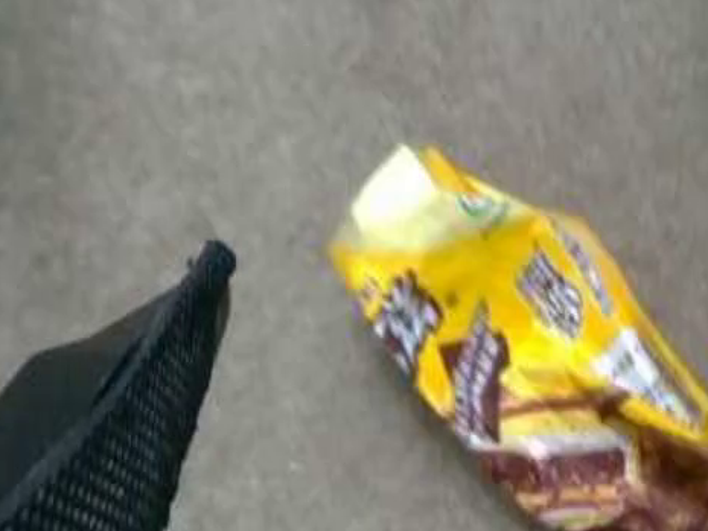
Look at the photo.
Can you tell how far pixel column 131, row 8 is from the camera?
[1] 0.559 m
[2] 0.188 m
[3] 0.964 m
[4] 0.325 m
4
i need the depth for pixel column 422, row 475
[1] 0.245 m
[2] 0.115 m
1
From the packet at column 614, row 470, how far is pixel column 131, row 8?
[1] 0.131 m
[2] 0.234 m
2
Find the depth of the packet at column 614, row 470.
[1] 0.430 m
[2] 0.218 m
2
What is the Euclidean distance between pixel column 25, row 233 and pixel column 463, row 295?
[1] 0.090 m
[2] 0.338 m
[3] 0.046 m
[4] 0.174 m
4
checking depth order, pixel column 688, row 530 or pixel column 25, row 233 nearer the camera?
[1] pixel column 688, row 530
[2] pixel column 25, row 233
1
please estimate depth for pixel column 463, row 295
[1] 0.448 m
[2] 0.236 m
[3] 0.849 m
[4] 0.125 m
2
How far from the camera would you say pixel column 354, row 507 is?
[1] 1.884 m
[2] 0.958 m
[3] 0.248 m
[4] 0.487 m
3
